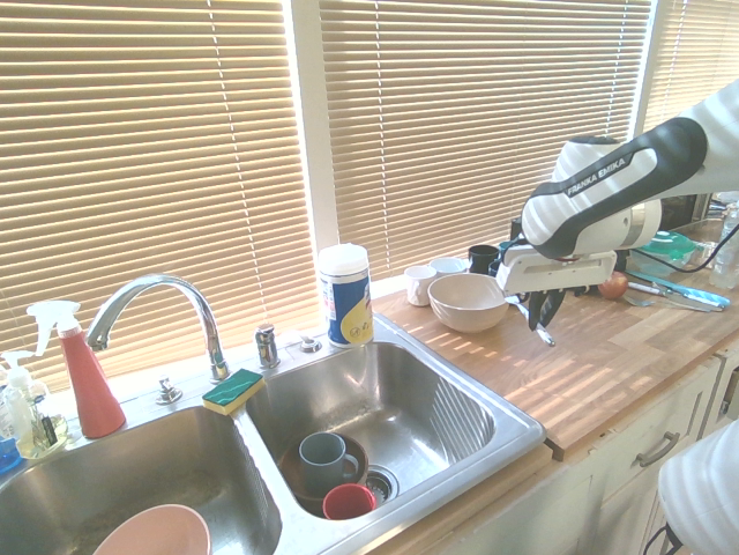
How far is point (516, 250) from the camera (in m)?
0.731
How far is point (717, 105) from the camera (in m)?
0.407
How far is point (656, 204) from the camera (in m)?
0.581
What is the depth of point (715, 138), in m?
0.404
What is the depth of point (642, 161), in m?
0.452
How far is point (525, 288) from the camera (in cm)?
76.0
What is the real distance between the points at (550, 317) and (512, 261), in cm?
16.4
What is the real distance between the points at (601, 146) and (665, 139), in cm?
20.1
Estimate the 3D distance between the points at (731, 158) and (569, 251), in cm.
20.3
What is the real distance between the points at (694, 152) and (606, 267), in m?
0.384
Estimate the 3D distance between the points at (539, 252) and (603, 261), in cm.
22.4
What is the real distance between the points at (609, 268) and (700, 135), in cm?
39.0
